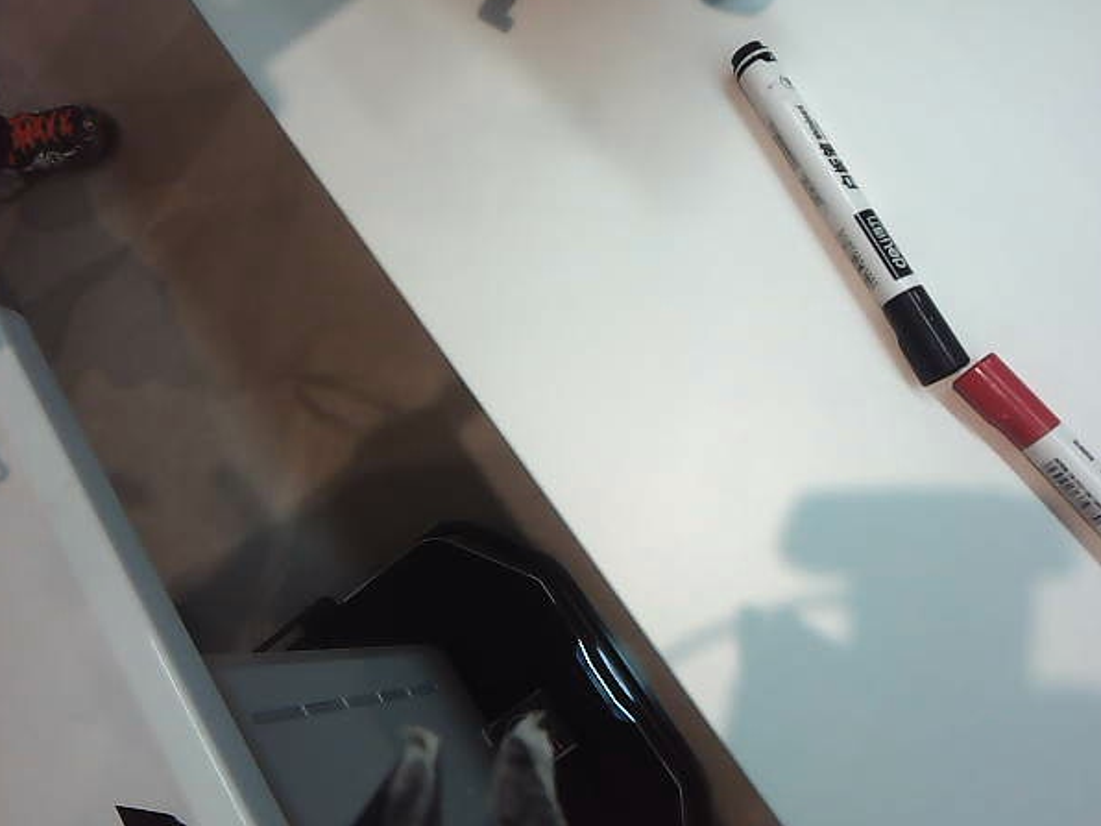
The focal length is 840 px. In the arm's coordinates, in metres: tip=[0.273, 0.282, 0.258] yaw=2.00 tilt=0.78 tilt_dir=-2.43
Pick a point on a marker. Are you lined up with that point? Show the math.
Marker: pixel (933, 350)
Going straight down, the gripper lands at: (696, 630)
Offset right in the picture ≈ 0.082 m
Offset up in the picture ≈ 0.095 m
Picture right, in the arm's axes = (cos(yaw), sin(yaw)) = (cos(2.00), sin(2.00)) = (-0.416, 0.909)
Picture up, in the arm's axes = (-sin(yaw), cos(yaw)) = (-0.909, -0.416)
Move = offset right × picture right + offset up × picture up = 0.082 × (-0.416, 0.909) + 0.095 × (-0.909, -0.416) = (-0.120, 0.035) m
Goal = tip + move = (0.273, 0.282) + (-0.120, 0.035) = (0.153, 0.317) m
Length of the move = √((-0.120)² + 0.035²) = 0.125 m
Lined up (within 0.02 m)? 0.125 ≥ 0.02, so no
